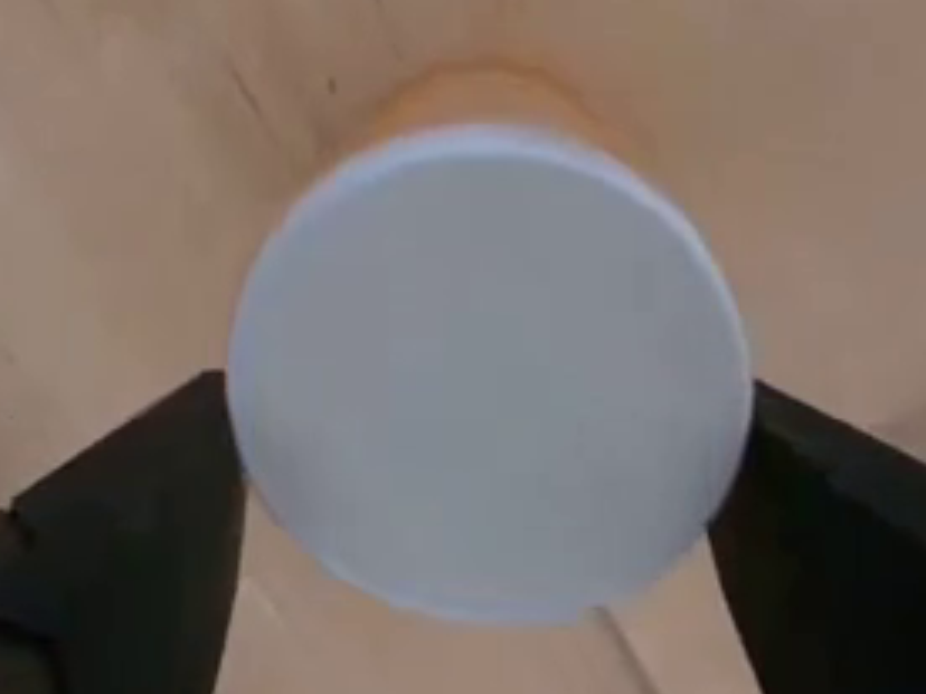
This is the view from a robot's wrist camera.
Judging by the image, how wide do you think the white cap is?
4.1 cm
